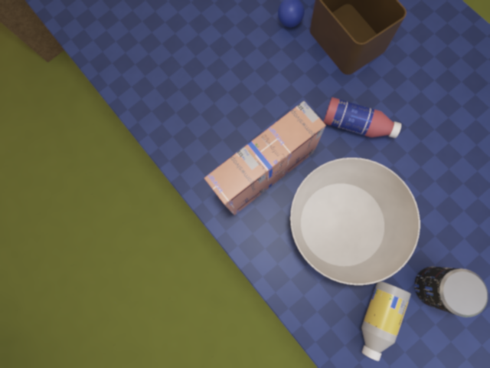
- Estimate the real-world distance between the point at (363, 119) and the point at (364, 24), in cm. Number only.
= 24.3
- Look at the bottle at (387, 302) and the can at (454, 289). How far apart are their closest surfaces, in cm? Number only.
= 1.9
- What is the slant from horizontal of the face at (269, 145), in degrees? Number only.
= 0
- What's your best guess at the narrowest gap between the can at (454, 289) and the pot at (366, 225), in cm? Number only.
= 5.8
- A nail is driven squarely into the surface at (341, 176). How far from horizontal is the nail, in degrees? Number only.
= 19
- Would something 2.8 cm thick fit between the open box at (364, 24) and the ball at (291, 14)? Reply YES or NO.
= NO
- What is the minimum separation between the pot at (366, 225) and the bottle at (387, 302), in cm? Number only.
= 2.4
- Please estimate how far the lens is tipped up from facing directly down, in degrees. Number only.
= 12
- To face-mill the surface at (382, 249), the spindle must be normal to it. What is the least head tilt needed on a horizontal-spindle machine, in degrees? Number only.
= 22
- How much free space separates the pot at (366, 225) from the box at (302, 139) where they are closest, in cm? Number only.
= 3.9
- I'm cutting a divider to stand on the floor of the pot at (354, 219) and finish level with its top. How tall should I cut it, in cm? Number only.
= 10.2
